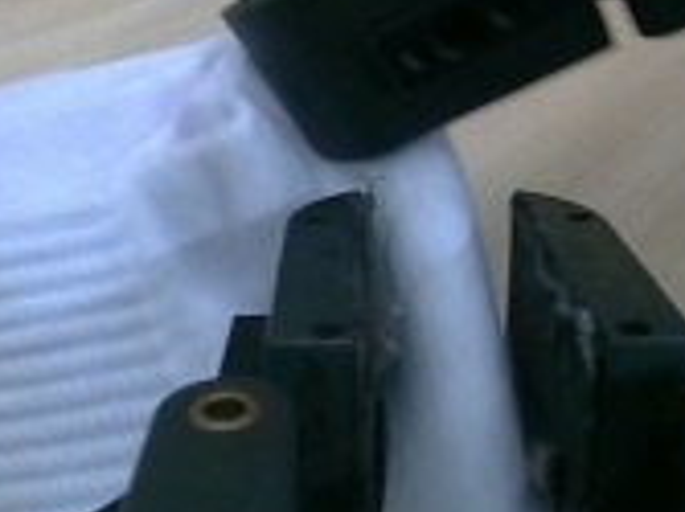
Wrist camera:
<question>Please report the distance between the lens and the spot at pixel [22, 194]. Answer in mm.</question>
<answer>97</answer>
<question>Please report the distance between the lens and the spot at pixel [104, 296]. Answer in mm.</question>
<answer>95</answer>
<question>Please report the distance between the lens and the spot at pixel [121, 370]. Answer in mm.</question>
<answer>96</answer>
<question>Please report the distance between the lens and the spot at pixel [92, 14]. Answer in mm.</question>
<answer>164</answer>
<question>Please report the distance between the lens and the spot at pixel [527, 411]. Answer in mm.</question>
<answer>91</answer>
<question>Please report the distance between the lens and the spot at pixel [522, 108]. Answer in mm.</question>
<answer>188</answer>
